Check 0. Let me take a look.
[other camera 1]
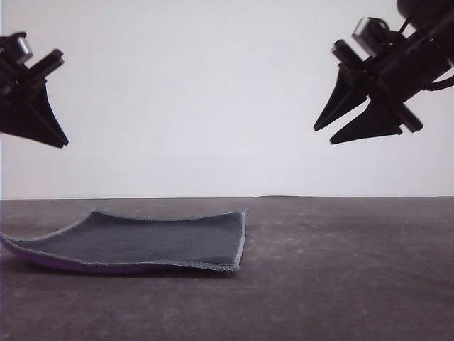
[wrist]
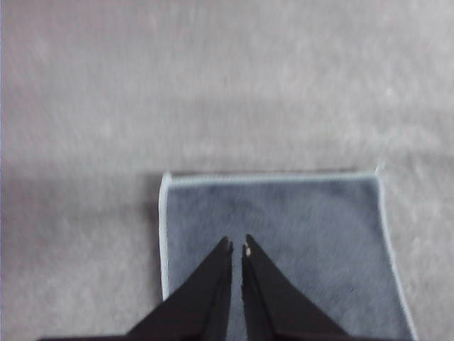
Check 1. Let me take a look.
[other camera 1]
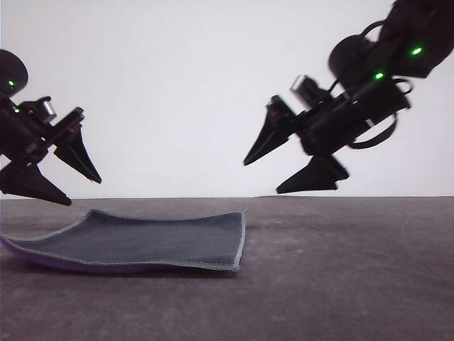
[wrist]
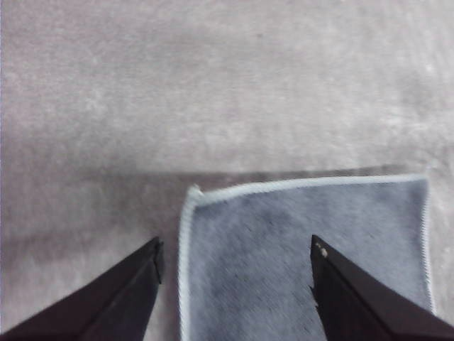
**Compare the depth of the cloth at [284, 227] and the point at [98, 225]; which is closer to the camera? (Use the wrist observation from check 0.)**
point at [98, 225]

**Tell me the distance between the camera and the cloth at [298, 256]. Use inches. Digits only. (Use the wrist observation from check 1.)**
8.6

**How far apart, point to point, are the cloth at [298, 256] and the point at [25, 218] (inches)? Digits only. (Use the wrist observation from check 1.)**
6.3

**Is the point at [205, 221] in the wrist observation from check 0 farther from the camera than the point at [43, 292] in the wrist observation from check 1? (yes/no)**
yes

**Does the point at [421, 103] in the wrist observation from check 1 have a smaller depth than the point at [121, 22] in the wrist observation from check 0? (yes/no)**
no

